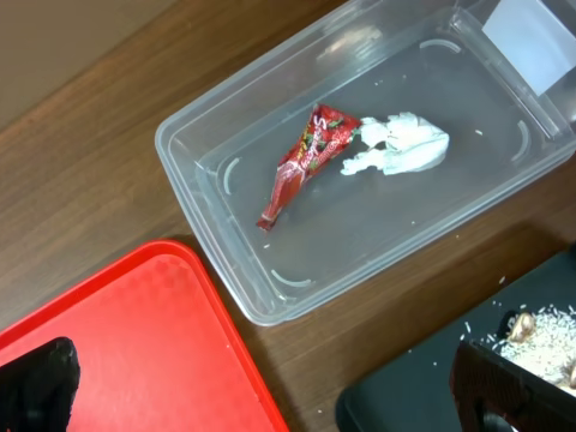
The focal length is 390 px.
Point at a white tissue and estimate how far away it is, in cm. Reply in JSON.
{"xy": [415, 139], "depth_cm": 34.5}
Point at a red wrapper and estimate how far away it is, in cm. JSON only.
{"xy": [324, 139], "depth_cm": 37.2}
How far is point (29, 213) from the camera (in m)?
0.447
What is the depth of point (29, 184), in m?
0.454
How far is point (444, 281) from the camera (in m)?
0.352
